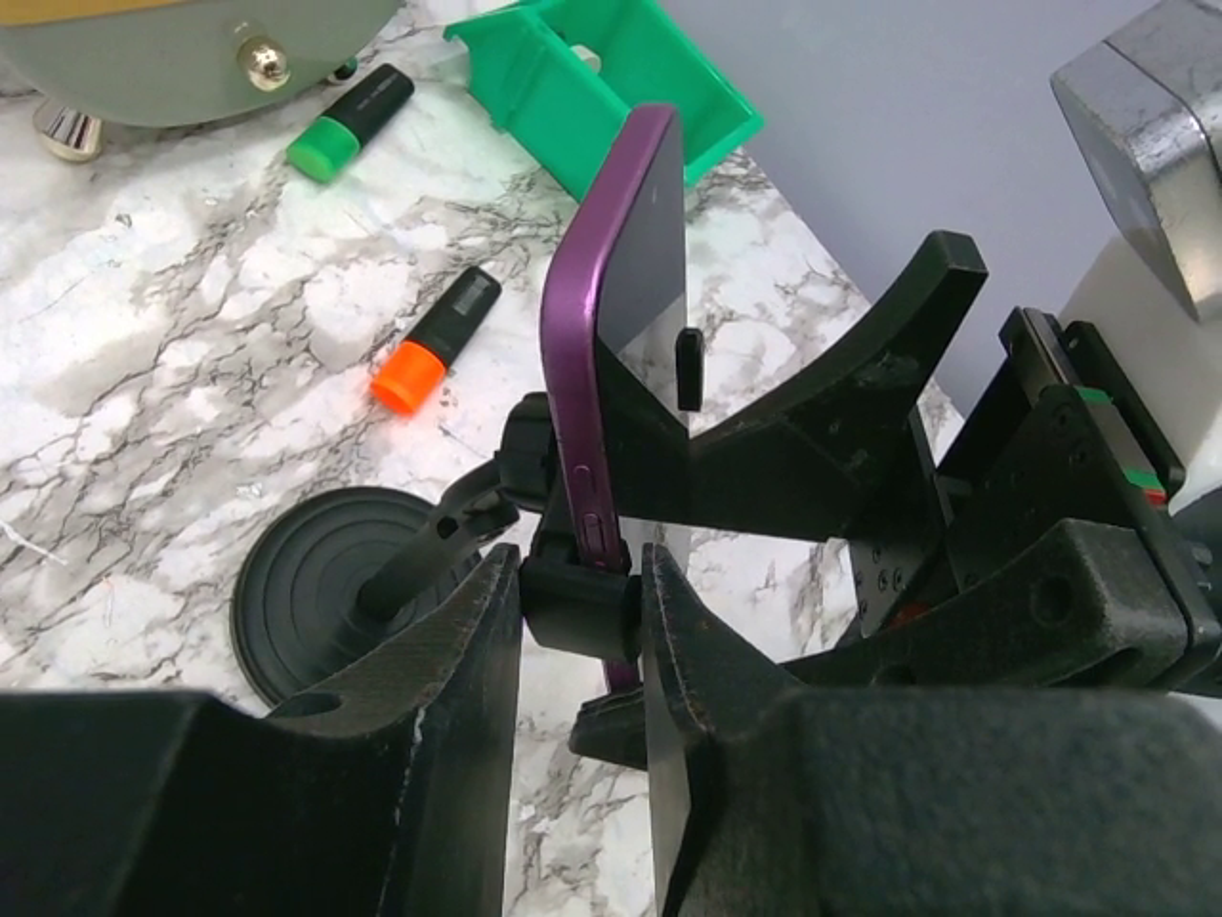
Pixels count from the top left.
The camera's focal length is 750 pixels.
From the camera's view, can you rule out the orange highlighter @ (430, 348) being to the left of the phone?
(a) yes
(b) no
b
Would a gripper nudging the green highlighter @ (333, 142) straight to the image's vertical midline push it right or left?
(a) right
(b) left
a
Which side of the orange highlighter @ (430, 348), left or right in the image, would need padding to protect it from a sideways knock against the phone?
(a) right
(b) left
a
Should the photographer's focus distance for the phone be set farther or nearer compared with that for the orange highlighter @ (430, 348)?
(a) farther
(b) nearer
b
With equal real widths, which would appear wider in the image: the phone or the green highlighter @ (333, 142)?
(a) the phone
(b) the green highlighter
a
